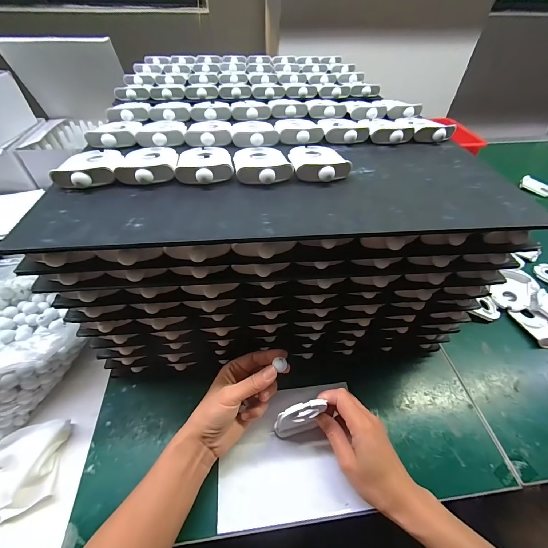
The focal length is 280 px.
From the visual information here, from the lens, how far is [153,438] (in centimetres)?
34.4

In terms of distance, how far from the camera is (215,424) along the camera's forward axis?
292 millimetres

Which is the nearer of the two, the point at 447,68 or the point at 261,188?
the point at 261,188

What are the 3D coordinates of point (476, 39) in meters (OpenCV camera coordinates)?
(0.738, -0.858, 1.028)

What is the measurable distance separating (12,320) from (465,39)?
5.112 feet

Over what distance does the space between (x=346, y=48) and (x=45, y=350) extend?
4.741 feet

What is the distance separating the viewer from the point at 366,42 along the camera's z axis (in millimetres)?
1145

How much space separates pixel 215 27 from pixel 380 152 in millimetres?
1325

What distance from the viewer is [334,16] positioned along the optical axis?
1.10 metres

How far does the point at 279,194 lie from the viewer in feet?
0.94

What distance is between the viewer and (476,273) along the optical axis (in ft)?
1.03

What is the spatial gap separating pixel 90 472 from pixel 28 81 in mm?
824

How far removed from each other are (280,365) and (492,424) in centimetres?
29.4

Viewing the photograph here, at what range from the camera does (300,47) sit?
1.18 m

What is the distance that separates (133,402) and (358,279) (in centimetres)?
33.2

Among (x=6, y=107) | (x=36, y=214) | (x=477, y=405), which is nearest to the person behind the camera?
(x=36, y=214)

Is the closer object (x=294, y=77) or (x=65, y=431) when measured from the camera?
(x=65, y=431)

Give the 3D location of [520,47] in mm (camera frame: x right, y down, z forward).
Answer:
(881, -812, 1007)

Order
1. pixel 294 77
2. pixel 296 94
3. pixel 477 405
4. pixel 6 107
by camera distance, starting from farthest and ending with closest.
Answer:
pixel 6 107
pixel 294 77
pixel 296 94
pixel 477 405

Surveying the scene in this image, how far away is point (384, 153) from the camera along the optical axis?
0.36m

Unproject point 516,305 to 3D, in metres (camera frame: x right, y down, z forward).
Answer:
(0.418, 0.055, 0.485)

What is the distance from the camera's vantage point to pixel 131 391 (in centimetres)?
38.5

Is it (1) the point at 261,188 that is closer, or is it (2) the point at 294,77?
(1) the point at 261,188
